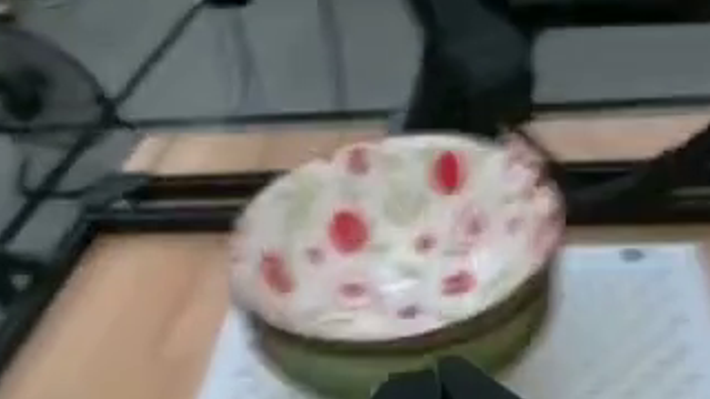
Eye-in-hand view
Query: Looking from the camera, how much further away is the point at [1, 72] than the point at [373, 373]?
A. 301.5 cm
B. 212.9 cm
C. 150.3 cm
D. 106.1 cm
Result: B
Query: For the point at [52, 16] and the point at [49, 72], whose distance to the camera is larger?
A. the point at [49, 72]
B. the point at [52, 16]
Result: B
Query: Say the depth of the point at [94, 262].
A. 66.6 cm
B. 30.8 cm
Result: A
